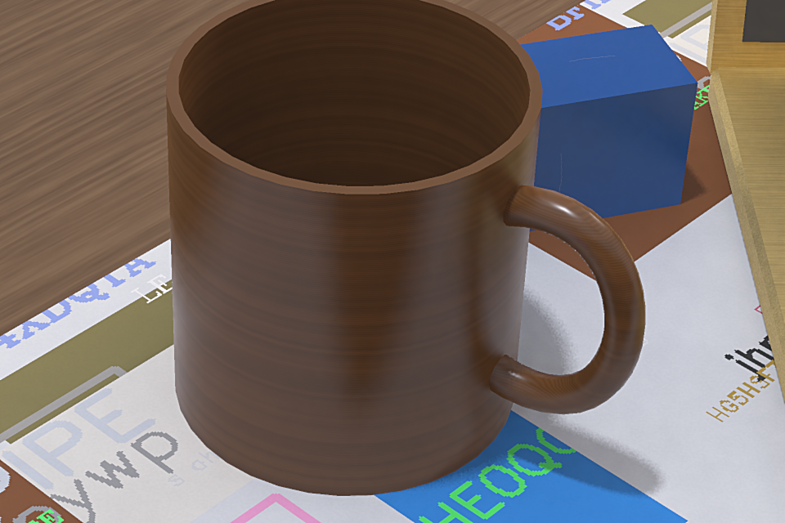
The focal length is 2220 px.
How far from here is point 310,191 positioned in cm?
50.0

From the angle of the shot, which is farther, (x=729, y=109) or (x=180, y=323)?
(x=729, y=109)

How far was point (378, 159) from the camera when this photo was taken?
60.0cm

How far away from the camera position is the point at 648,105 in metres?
0.633

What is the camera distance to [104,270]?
185.1cm

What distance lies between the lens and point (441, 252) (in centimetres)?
51.6

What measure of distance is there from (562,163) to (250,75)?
0.108 metres

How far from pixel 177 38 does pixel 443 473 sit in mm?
1611

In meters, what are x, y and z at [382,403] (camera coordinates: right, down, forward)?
(-0.002, 0.034, 0.539)

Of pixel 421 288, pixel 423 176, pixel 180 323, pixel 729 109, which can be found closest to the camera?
pixel 421 288

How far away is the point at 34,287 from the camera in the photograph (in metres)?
1.830

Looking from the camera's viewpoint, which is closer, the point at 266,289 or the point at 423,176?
the point at 266,289

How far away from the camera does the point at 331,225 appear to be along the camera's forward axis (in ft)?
1.657

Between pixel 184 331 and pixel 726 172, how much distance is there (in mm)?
197

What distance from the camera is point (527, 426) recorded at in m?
0.580

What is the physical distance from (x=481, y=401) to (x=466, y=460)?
18 millimetres

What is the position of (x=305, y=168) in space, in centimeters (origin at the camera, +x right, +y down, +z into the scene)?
(-2.4, -2.5, 60.0)
